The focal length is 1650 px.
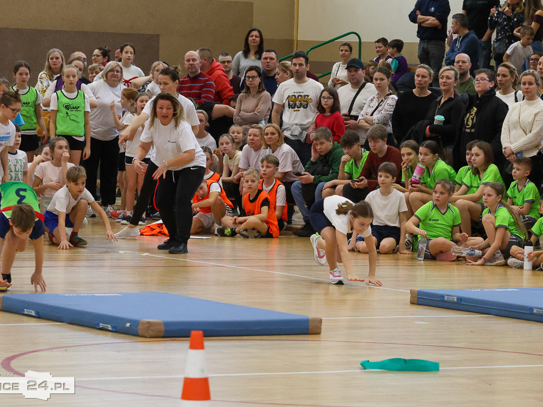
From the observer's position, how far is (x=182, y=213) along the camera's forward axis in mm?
17577

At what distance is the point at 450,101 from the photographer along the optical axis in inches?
832

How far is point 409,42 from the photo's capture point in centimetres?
3419

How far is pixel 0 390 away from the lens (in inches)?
269

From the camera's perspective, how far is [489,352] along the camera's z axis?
361 inches

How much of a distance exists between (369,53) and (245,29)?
133 inches

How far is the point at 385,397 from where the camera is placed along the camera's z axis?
705cm

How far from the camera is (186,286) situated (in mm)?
13350

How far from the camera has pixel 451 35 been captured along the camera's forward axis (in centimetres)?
2957

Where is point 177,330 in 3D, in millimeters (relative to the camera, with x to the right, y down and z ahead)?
(-521, 706, 9194)

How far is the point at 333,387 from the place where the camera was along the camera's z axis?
24.1ft

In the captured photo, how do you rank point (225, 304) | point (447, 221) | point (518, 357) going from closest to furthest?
point (518, 357) → point (225, 304) → point (447, 221)

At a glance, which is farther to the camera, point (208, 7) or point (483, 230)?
point (208, 7)

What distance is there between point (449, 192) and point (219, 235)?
15.9ft

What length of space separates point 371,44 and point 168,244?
17134mm

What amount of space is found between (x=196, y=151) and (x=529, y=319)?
660 centimetres

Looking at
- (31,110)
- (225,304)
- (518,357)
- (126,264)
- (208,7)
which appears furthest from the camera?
(208,7)

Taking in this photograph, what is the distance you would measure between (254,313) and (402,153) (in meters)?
11.1

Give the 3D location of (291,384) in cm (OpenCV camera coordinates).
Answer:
(9, 81, 741)

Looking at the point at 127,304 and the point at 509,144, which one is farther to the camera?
the point at 509,144

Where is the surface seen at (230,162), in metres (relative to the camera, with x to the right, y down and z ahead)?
(-0.62, -0.61, 25.00)

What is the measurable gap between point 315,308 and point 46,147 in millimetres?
10563
